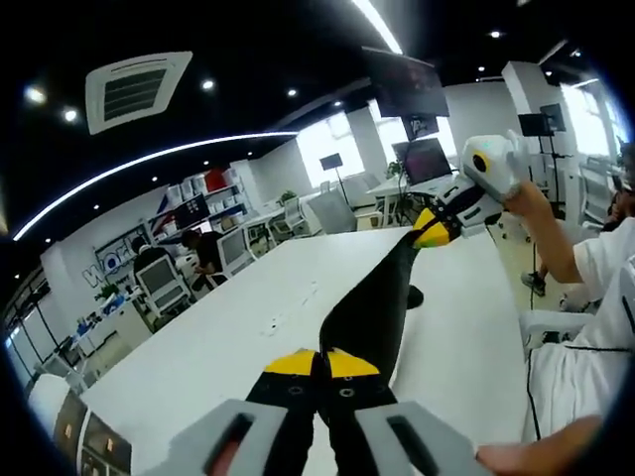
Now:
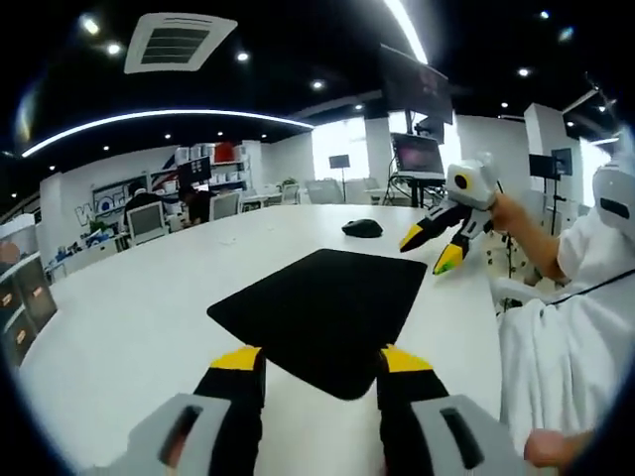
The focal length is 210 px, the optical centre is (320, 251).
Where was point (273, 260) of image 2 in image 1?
hidden
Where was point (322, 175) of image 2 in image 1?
[318, 179]
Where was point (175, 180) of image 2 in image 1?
[173, 221]
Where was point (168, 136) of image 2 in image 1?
[155, 178]
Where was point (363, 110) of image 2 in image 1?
[343, 105]
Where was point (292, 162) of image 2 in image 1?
[284, 172]
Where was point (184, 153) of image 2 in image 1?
[175, 191]
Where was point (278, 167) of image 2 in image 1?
[272, 180]
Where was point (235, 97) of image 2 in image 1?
[211, 125]
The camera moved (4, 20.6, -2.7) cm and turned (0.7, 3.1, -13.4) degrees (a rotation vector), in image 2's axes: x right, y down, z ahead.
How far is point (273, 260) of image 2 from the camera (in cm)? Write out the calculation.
Same point in image 1: hidden, so can't triangulate
Estimated depth ≈ 38.5 cm
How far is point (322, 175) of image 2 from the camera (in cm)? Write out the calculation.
Same point in image 1: (318, 179)
Lens distortion: small
Corrected for the turn = (318, 179) rotated by (-0.7, -3.1, 13.4) degrees = (323, 182)
Shift in y = 182 - 175 = 7 px, too small to triangulate
Estimated depth ≈ 571.6 cm
